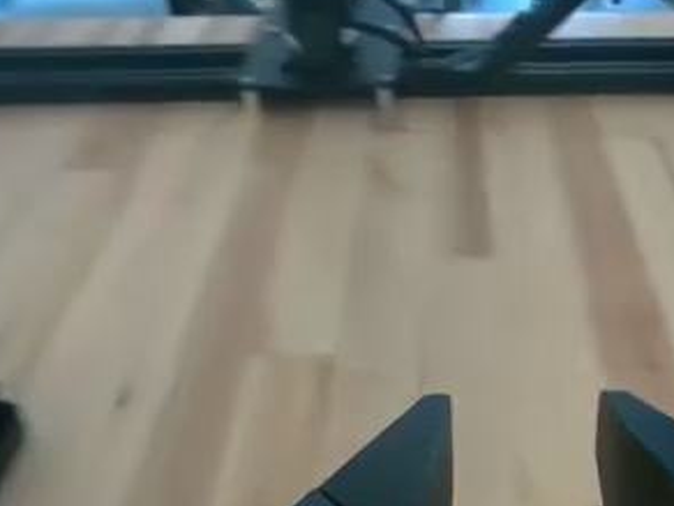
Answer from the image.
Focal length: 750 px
Question: So how far away from us is the spot at (388, 340) in this picture (inches)? No need to be exact.
Answer: roughly 16 in

Question: So how far away from us is the spot at (476, 421) in this picture (inches)? No need to be exact.
Answer: roughly 14 in

Question: So how far away from us is the spot at (28, 294) in this picture (inches)? No need to be exact.
Answer: roughly 18 in

Question: So how far away from us is the spot at (596, 218) in this picture (inches)? No need to be exact.
Answer: roughly 18 in

Question: So how far away from us is the spot at (499, 77) in this picture (inches)? No need to be exact.
Answer: roughly 24 in

Question: So how far away from us is the spot at (658, 165) in this picture (inches)? No need to be exact.
Answer: roughly 20 in

